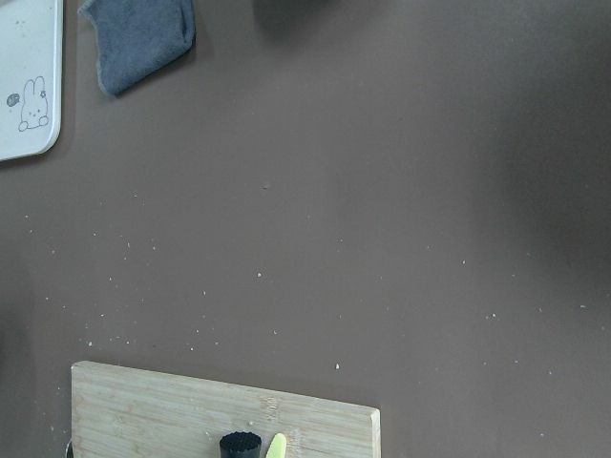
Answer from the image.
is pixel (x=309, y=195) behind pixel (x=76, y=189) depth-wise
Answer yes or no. no
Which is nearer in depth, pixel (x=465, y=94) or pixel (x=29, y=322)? pixel (x=465, y=94)
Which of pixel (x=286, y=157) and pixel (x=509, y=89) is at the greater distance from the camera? pixel (x=286, y=157)
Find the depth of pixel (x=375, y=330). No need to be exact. 0.33 m
